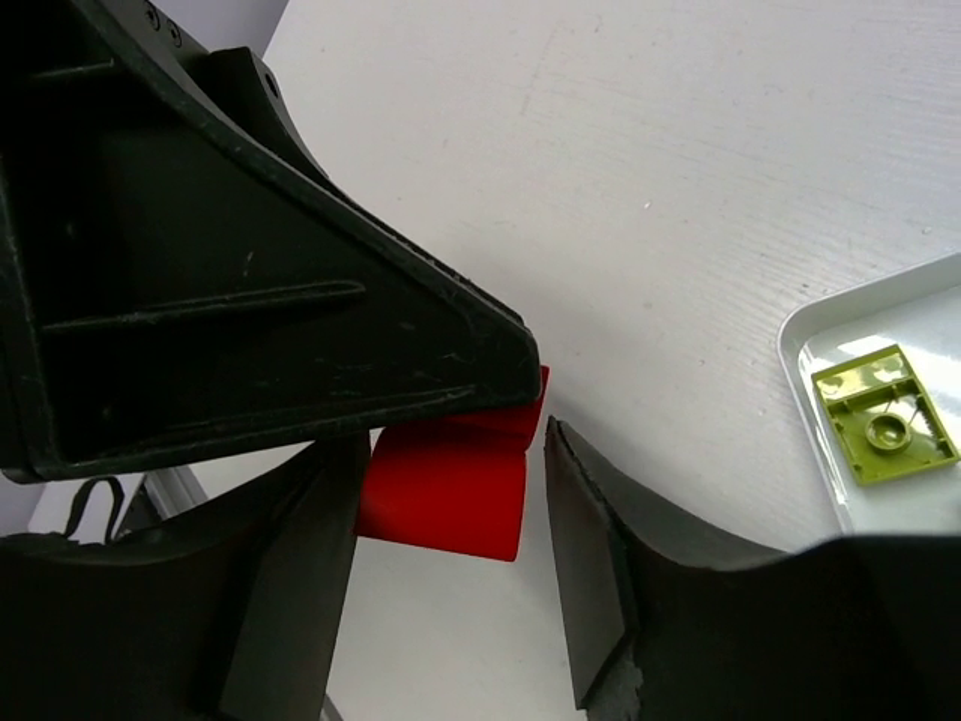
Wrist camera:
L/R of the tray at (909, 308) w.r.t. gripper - right
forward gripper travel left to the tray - 8.0 cm
